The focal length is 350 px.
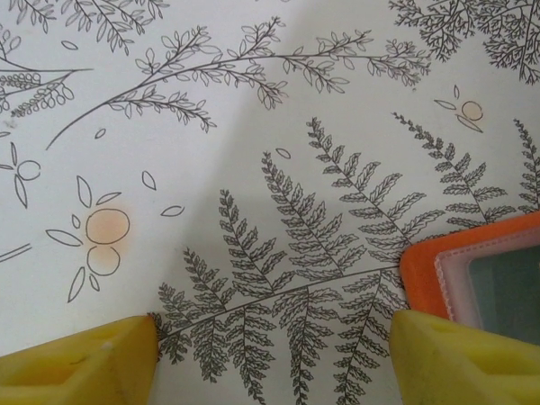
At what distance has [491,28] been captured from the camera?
0.129 meters

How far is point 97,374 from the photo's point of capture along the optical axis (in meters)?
0.064

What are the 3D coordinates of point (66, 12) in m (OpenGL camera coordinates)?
(-0.070, 0.065, -0.118)

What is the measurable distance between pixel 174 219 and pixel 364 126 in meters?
0.069

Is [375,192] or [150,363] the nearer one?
[150,363]

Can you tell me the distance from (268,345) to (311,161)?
57mm

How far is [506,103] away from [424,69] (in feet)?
0.102

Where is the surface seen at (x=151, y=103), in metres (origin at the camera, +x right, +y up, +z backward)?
(-0.038, 0.032, -0.113)

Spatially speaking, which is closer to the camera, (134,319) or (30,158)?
(134,319)

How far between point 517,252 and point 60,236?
13.7 centimetres

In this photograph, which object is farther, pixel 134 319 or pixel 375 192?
pixel 375 192

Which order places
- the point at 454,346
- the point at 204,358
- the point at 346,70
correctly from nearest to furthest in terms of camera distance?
the point at 454,346
the point at 204,358
the point at 346,70

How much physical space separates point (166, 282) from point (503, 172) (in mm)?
114

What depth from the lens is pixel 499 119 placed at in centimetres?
12.1

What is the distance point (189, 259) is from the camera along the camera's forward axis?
104 millimetres

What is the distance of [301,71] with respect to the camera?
119 mm

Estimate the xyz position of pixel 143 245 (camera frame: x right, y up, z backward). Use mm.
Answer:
(-38, -13, -104)

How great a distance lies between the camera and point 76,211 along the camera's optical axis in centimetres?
10.4

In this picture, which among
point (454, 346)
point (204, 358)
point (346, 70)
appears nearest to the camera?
point (454, 346)

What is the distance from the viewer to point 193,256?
0.341ft

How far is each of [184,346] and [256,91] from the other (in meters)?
0.082

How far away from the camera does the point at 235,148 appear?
0.112 m

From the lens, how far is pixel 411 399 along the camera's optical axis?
8.2 centimetres
